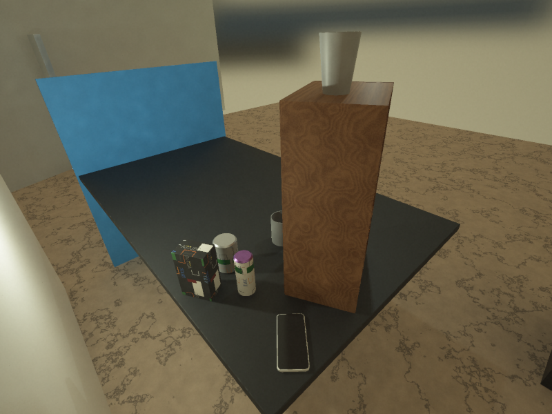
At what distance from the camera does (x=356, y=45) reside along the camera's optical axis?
556 millimetres

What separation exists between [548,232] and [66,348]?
2.930 metres

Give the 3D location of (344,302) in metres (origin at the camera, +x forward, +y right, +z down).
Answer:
(0.777, 0.182, 0.254)

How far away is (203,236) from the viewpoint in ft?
3.622

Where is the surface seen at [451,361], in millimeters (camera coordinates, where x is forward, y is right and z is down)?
(1344, 808, 709)

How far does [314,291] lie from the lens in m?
0.796

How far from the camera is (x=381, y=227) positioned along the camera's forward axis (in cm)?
111.7

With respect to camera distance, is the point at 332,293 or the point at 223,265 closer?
the point at 332,293

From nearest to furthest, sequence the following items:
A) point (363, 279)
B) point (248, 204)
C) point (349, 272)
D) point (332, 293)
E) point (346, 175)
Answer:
point (346, 175)
point (349, 272)
point (332, 293)
point (363, 279)
point (248, 204)

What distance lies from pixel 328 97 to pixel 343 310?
0.546 m

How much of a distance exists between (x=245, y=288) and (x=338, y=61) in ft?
1.996

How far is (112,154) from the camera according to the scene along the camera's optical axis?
1.705 meters

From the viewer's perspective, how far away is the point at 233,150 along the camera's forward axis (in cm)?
190.7

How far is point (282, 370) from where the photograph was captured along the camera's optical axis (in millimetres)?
651

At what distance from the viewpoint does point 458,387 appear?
124.6 centimetres

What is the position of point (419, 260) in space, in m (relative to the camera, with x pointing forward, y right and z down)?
(0.952, 0.469, 0.174)

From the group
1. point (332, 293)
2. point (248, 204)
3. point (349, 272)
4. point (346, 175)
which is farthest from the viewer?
point (248, 204)

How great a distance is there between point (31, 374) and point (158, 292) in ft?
4.277

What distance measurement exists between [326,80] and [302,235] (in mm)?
351

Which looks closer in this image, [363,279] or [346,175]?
[346,175]

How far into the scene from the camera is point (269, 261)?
973 millimetres

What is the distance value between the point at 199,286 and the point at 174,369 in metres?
0.797

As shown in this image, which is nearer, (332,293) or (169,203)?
(332,293)
